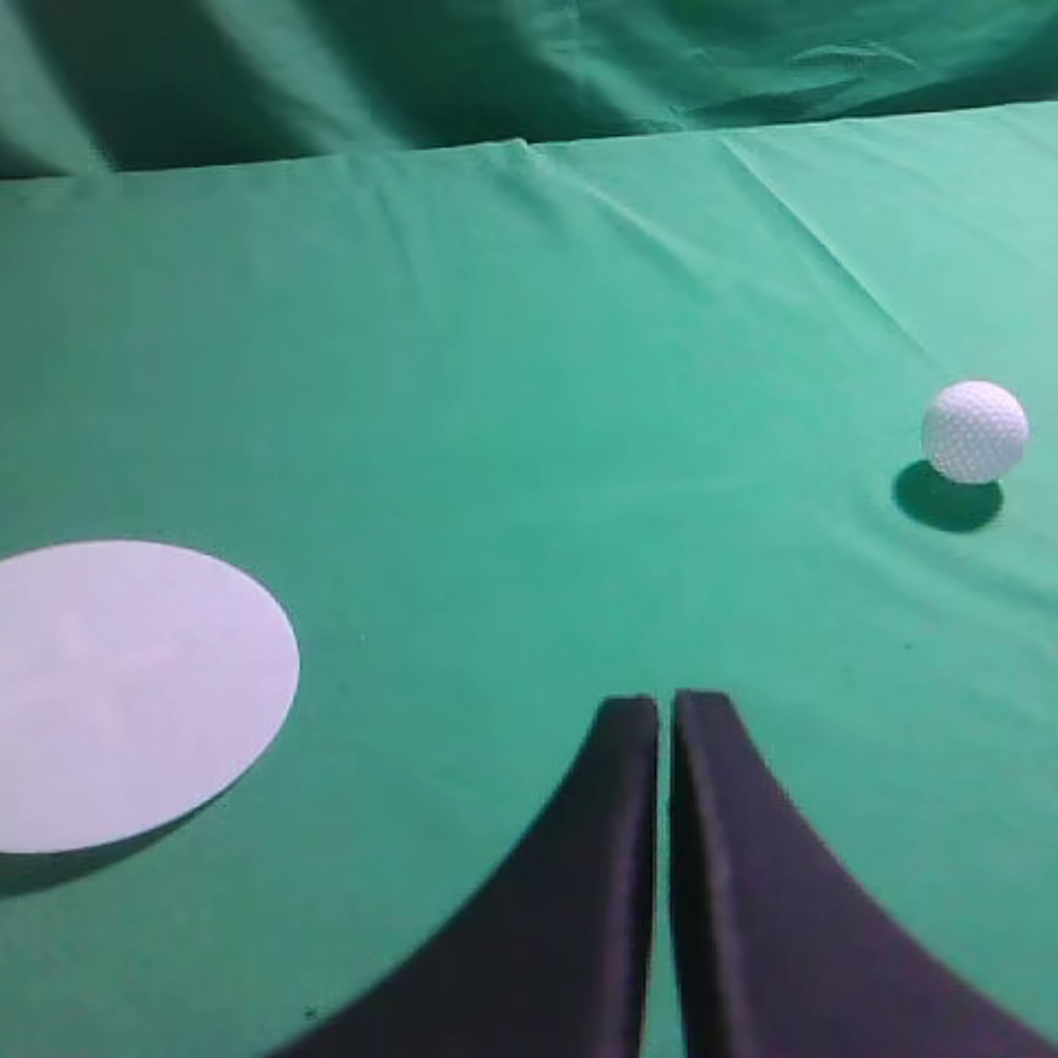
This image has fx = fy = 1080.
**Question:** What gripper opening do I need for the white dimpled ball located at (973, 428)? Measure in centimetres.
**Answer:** Around 3.8 centimetres across.

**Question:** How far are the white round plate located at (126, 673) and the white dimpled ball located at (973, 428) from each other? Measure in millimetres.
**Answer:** Estimated: 298 millimetres.

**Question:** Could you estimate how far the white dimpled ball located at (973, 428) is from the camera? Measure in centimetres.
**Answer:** Close to 40.4 centimetres.

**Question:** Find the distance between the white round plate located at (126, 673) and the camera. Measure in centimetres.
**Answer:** Approximately 32.9 centimetres.

